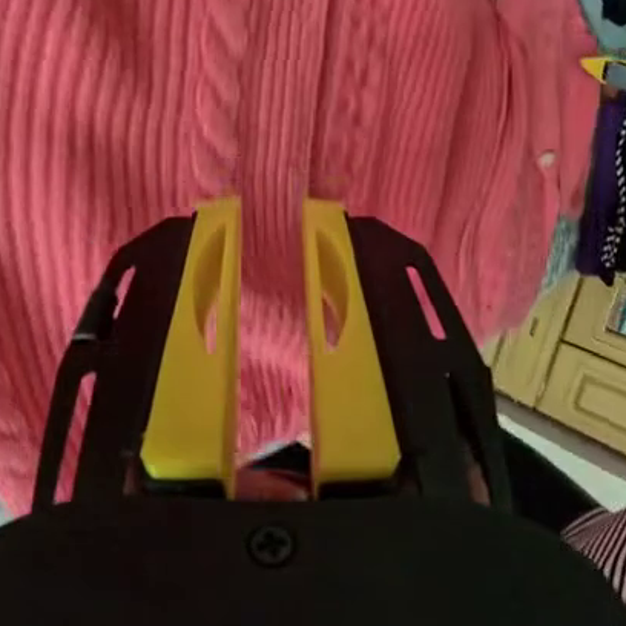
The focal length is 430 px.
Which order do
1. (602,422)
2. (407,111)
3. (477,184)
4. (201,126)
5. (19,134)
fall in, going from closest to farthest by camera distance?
1. (19,134)
2. (201,126)
3. (407,111)
4. (477,184)
5. (602,422)

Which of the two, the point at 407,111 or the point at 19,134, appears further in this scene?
the point at 407,111

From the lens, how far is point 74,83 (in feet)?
0.41

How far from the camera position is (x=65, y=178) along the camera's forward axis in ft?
0.45

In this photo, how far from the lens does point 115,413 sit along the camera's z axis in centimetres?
7.1

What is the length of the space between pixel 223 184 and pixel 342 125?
0.08 metres

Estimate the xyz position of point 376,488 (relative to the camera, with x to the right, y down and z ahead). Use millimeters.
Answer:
(11, 30, 71)

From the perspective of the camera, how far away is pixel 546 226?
50.7 cm

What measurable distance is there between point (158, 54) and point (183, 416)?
144 millimetres

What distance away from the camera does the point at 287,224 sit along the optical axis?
0.712ft

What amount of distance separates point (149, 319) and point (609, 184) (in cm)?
79.8

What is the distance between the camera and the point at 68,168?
138mm

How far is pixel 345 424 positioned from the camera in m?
0.07

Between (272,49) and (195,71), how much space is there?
0.04m

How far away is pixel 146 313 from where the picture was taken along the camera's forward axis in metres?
0.09

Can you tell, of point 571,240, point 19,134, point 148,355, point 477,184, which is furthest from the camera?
point 571,240

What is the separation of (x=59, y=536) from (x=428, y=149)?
0.28m

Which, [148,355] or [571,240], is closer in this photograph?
[148,355]

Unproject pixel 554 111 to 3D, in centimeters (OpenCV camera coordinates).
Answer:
(26.4, -20.0, 38.9)

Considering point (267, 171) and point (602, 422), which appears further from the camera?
point (602, 422)

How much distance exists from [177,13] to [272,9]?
0.05m

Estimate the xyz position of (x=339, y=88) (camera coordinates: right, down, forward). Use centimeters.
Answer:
(1.6, -12.0, 21.2)

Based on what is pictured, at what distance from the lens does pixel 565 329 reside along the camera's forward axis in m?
1.51
